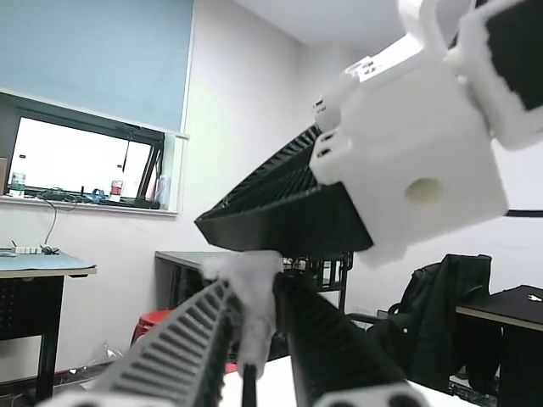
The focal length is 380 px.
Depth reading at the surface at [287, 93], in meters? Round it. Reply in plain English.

Roughly 2.9 m from the viewpoint.

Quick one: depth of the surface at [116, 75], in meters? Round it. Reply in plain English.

It's about 2.0 m away.

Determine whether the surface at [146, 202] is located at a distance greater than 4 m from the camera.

no

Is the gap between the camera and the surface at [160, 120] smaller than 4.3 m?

yes

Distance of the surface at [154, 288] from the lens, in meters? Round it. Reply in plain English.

Roughly 2.2 m.

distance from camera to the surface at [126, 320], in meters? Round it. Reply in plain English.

Maybe 2.1 m.

